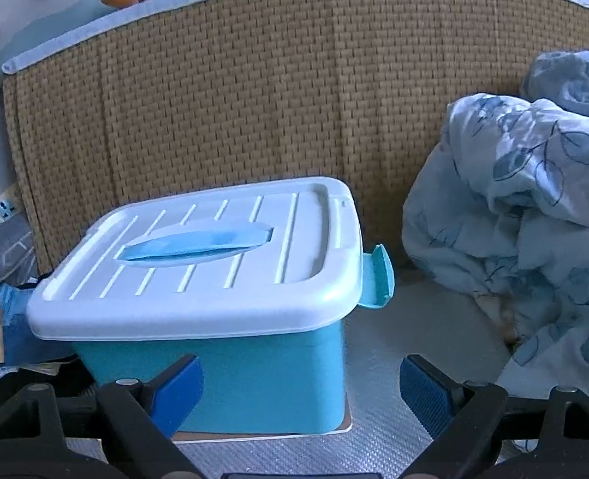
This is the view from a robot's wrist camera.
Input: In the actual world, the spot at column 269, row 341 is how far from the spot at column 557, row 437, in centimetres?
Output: roughly 20.1 cm
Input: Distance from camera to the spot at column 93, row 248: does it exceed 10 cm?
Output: yes
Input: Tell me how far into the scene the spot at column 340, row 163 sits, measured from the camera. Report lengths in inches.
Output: roughly 20.4 in
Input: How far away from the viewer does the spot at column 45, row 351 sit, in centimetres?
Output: roughly 40.2 cm
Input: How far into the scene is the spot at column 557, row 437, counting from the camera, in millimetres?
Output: roughly 59 mm
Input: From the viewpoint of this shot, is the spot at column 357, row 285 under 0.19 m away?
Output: no
